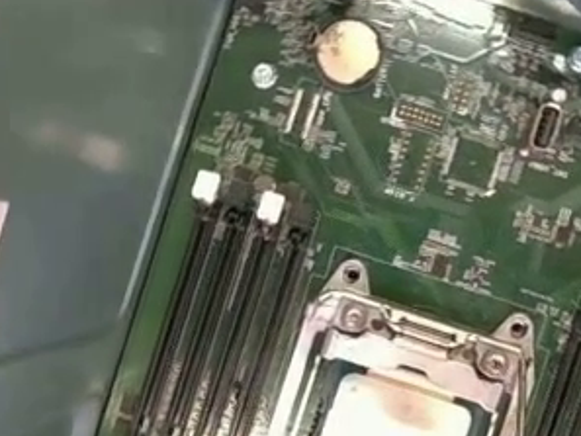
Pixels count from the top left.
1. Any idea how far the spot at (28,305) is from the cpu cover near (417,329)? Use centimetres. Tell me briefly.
Looks like 11.7 cm.
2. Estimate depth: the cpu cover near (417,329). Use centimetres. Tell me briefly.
I'd estimate 23.9 cm.
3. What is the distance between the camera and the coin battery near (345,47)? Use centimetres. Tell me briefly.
24.5 cm or so.
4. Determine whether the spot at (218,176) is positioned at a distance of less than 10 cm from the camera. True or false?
false
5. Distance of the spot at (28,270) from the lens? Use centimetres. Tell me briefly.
It's roughly 17.2 cm from the lens.
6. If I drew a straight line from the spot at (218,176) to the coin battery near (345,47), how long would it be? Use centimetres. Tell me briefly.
Straight line: 5.7 cm.
